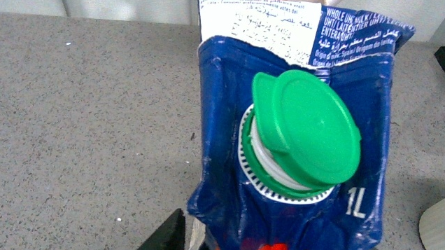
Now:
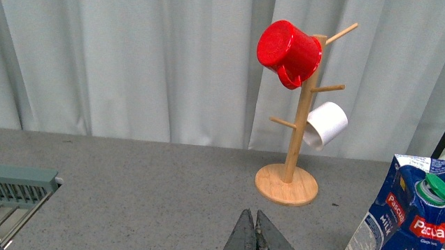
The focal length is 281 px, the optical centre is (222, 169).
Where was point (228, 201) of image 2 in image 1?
[158, 122]
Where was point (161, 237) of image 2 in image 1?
[32, 202]
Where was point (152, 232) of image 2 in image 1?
[15, 194]
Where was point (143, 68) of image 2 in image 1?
out of view
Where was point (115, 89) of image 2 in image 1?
out of view
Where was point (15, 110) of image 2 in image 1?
out of view
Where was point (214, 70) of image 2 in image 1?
out of view
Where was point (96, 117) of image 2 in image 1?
out of view
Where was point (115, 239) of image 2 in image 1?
out of view
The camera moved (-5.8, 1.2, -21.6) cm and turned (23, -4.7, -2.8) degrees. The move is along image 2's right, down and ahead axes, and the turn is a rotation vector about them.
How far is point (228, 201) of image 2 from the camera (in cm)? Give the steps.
In image 1: (158, 122)
Lens distortion: small
With the camera's turn undone = (158, 122) rotated by (-23, 4.7, 2.8) degrees = (181, 234)
Disparity in x = 181 - 228 = -47 px
Pixels from centre = 181 - 222 = -41 px
Depth = (focal length · move right - pixels from centre · move ahead) / disparity = (281 · (-5.8) - (-41) · (-21.6)) / (-47) = (-1629.8 - 885.6) / (-47) = -2515.4 / (-47) = 53.5 cm
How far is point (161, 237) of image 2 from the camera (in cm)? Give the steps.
In image 1: (32, 202)
Lens distortion: small
With the camera's turn undone = (32, 202) rotated by (-23, 4.7, 2.8) degrees = (38, 313)
Disparity in x = 38 - 161 = -123 px
Pixels from centre = 38 - 222 = -184 px
Depth = (focal length · move right - pixels from centre · move ahead) / disparity = (281 · (-5.8) - (-184) · (-21.6)) / (-123) = (-1629.8 - 3974.4) / (-123) = -5604.2 / (-123) = 45.6 cm
